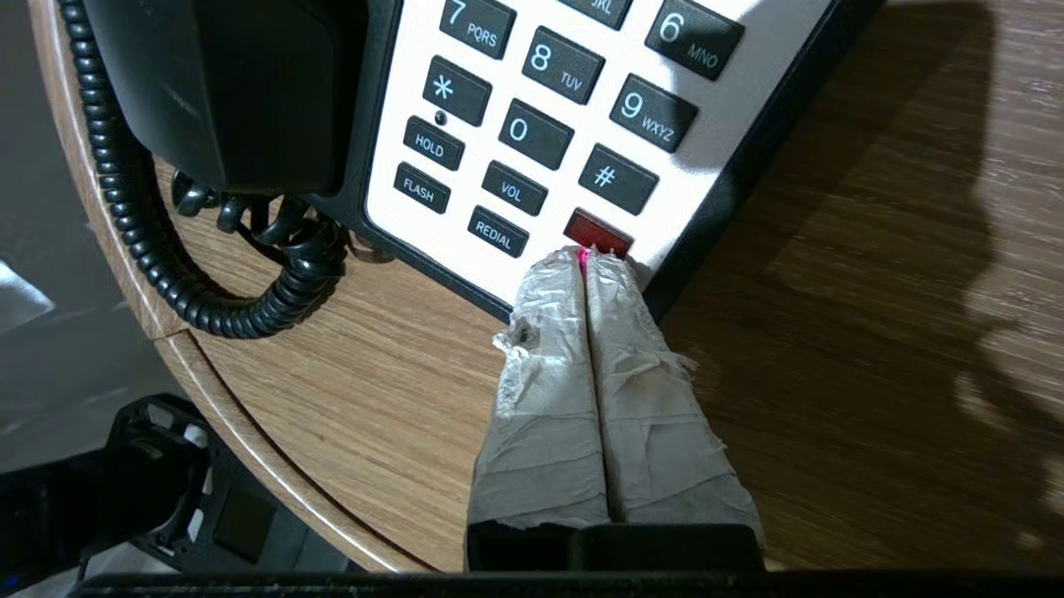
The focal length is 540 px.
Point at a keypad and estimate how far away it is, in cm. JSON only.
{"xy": [539, 92], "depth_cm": 11.3}
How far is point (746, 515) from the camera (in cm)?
7.1
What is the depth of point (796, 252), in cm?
14.5
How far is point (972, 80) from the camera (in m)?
0.118
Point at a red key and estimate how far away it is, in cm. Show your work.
Position in the image: (599, 232)
Endpoints: (569, 221), (628, 250)
Size in the image = √((628 − 569)² + (250 − 221)²) = 66 px
True size ≈ 1.5 cm
Depth = focal length × true size / size in the image = 540 × 1.5 / 66 = 12.3 cm
